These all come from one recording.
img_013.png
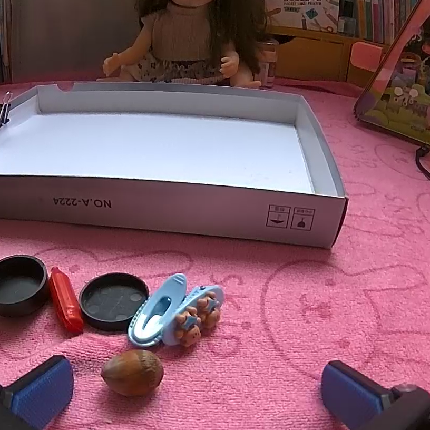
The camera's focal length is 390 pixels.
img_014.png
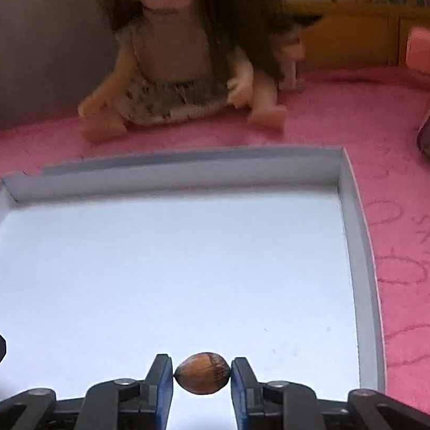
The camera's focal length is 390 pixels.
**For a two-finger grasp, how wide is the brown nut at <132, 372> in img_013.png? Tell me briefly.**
I'd estimate 0.025 meters.

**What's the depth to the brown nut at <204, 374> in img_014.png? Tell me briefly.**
Maybe 0.143 meters.

